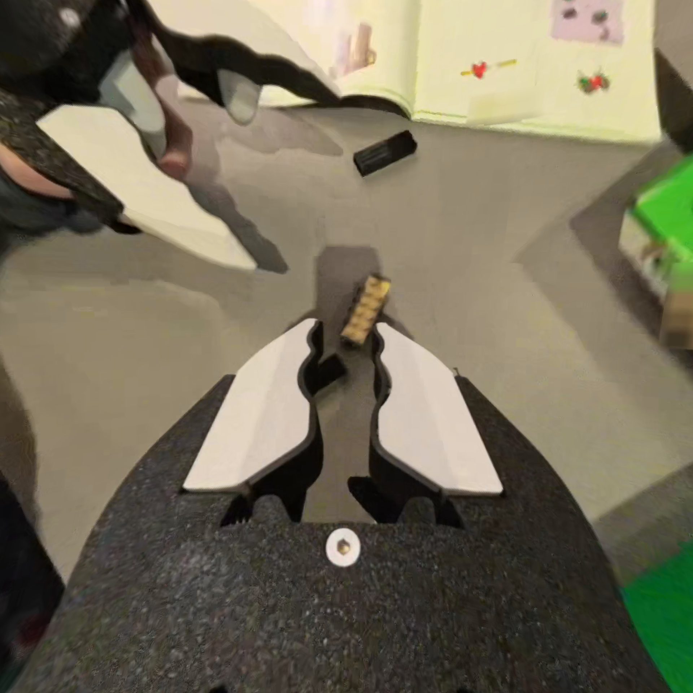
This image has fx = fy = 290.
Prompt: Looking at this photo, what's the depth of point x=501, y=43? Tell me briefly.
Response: The estimated depth of point x=501, y=43 from the camera is 24.4 centimeters.

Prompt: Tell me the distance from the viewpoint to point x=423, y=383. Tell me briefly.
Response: The z-distance from the camera to point x=423, y=383 is 9.1 centimeters.

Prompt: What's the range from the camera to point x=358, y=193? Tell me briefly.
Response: From where the picture was taken, point x=358, y=193 is about 22.9 centimeters away.

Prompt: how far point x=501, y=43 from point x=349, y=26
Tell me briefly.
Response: The straight-line distance between point x=501, y=43 and point x=349, y=26 is 12.8 centimeters.

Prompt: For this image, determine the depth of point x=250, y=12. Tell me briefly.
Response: Point x=250, y=12 lies at roughly 13.3 centimeters from the camera.

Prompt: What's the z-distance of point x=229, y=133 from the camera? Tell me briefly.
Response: The distance between the lens and point x=229, y=133 is 23.1 centimeters.

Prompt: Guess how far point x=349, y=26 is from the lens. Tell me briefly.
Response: The range from the camera to point x=349, y=26 is 22.8 centimeters.

